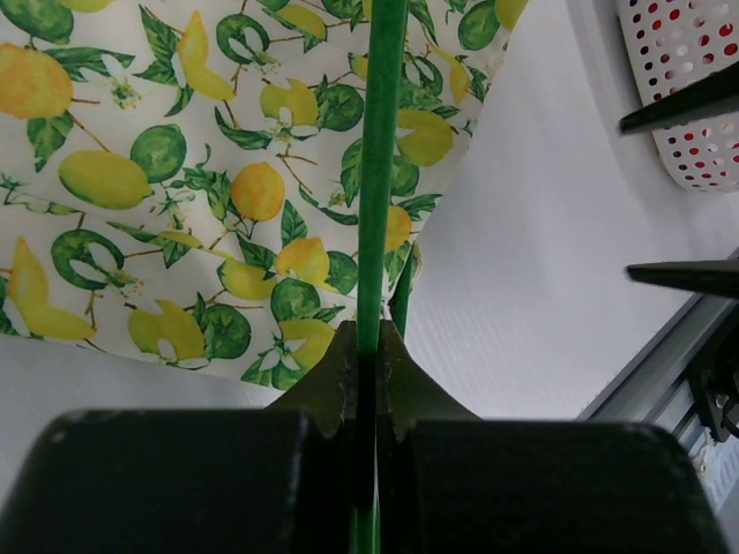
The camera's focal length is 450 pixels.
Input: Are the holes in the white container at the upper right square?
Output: No, they are rounded.
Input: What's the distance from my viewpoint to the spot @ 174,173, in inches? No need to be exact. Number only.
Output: 6
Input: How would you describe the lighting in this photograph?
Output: Rather dim, with darker edges
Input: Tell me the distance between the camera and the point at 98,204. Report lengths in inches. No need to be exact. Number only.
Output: 6
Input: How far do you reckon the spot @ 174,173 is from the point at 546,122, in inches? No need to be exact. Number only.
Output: 9
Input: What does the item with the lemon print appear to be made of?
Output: Thin fabric
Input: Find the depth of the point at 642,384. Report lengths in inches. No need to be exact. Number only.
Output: 13
